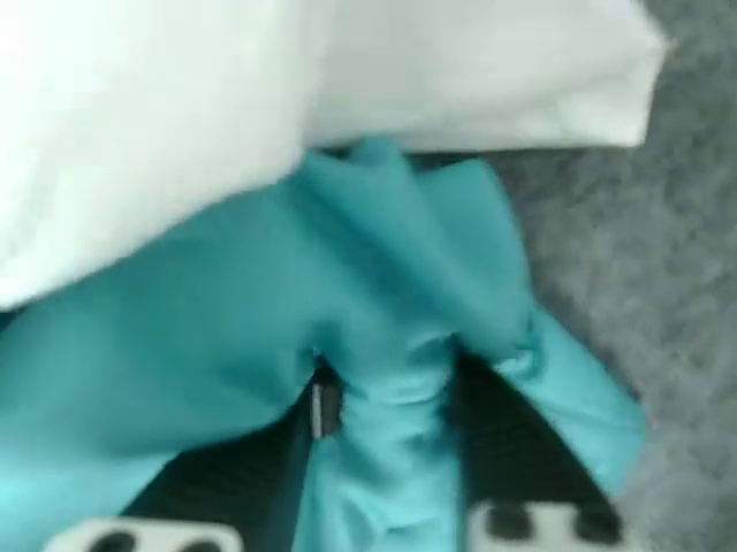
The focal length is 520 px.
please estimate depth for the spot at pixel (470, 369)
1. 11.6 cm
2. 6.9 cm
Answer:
1
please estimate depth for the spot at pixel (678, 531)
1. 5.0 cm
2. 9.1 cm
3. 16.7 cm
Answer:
3
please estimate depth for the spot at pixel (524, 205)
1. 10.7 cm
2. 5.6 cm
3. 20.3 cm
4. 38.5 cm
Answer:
1
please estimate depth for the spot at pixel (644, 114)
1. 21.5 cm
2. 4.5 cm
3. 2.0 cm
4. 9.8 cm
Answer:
4
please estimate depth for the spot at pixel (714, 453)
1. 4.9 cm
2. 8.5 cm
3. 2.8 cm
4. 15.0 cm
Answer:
4
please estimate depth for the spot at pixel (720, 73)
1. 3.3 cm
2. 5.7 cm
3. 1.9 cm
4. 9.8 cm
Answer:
4
